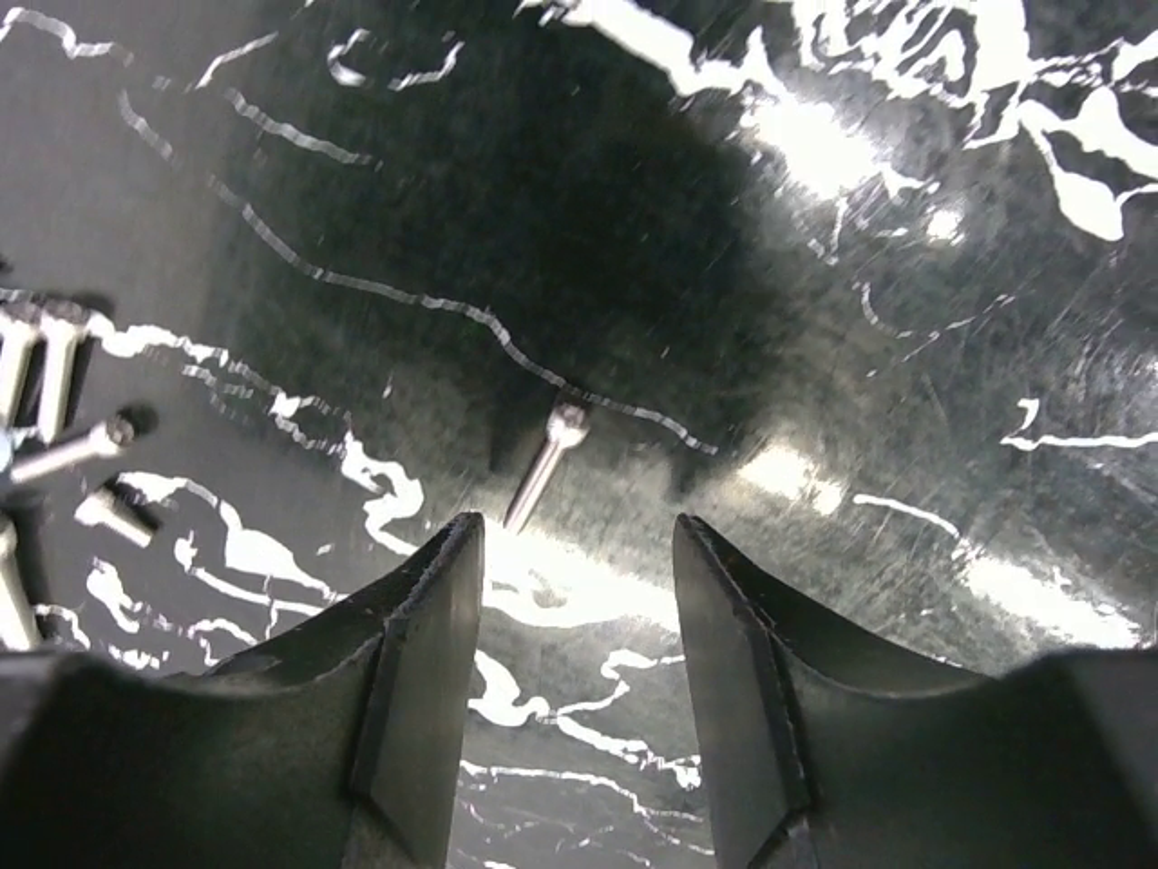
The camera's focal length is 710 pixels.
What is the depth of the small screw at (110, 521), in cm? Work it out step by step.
True size ≈ 1.8 cm
Opposite edges: (85, 498), (137, 546)
Size in the image = √((137 − 85)² + (546 − 498)²) = 71 px
Distance from the camera = focal length × true size / size in the image = 710 × 1.8 / 71 = 18.0 cm
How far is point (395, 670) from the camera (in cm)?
8.2
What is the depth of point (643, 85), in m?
0.120
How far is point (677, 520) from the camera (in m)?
0.149
